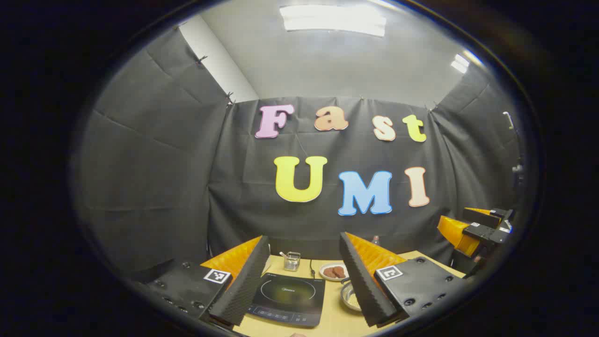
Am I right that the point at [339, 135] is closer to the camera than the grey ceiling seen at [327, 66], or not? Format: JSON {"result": true}
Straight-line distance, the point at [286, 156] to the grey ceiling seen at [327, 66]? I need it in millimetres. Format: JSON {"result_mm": 1879}
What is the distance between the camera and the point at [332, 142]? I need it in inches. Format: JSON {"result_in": 40.3}
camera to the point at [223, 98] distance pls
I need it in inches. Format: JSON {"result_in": 46.3}
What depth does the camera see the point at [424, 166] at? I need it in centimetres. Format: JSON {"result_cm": 85.7}
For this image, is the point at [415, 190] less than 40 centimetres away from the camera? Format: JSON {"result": false}
